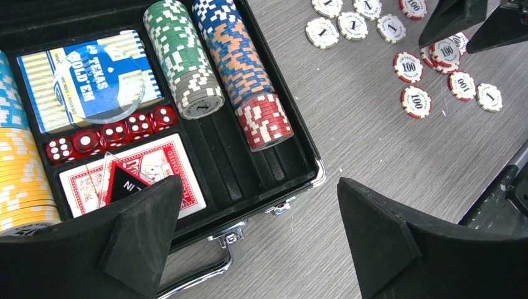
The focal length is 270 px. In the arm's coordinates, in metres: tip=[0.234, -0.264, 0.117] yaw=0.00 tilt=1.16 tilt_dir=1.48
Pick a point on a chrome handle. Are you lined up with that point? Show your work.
Chrome handle: at (230, 236)
Where the gripper would land, going straight down: (240, 197)
Offset right in the picture ≈ -0.008 m
Offset up in the picture ≈ -0.030 m
Picture right, in the arm's axes = (cos(yaw), sin(yaw)) = (cos(0.00), sin(0.00)) = (1.000, 0.000)
Picture up, in the arm's axes = (-sin(yaw), cos(yaw)) = (0.000, 1.000)
Move = offset right · picture right + offset up · picture up = -0.008 · (1.000, 0.000) + (-0.030) · (0.000, 1.000) = (-0.008, -0.030) m
New position = tip + move = (0.234, -0.264) + (-0.008, -0.030) = (0.226, -0.294) m
Length of the move = √((-0.008)² + (-0.030)²) = 0.031 m
Lined up (within 0.02 m)? 0.031 ≥ 0.02, so no
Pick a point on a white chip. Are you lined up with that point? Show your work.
White chip: at (350, 21)
Where the gripper would land, going straight down: (240, 197)
Offset right in the picture ≈ 0.127 m
Offset up in the picture ≈ 0.209 m
Picture right, in the arm's axes = (cos(yaw), sin(yaw)) = (cos(0.00), sin(0.00)) = (1.000, 0.000)
Picture up, in the arm's axes = (-sin(yaw), cos(yaw)) = (0.000, 1.000)
Move = offset right · picture right + offset up · picture up = 0.127 · (1.000, 0.000) + 0.209 · (0.000, 1.000) = (0.127, 0.209) m
New position = tip + move = (0.234, -0.264) + (0.127, 0.209) = (0.361, -0.055) m
Length of the move = √(0.127² + 0.209²) = 0.245 m
Lined up (within 0.02 m)? 0.245 ≥ 0.02, so no
